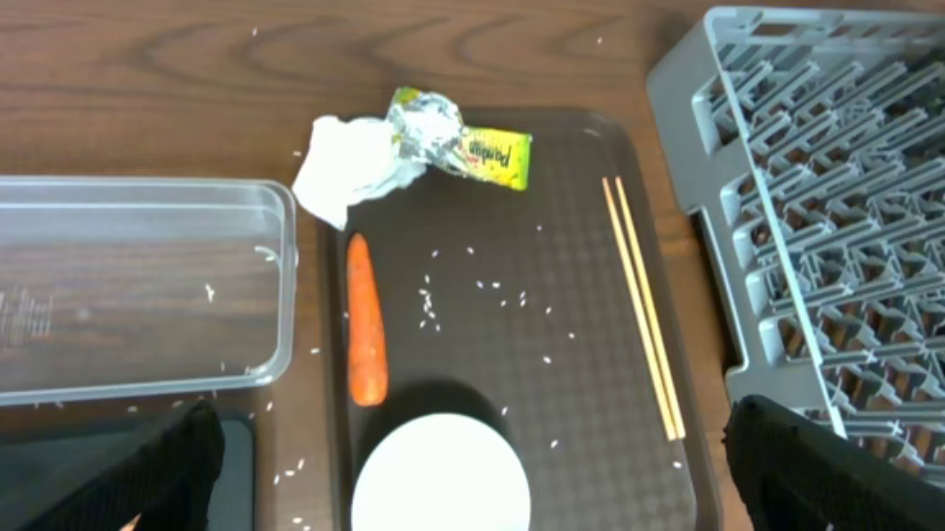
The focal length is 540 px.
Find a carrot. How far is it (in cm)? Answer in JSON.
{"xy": [368, 366], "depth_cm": 39.3}
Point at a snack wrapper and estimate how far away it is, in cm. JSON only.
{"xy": [478, 153], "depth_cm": 48.9}
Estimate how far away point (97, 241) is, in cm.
40.5
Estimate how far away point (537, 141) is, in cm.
51.4
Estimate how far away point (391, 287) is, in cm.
44.0
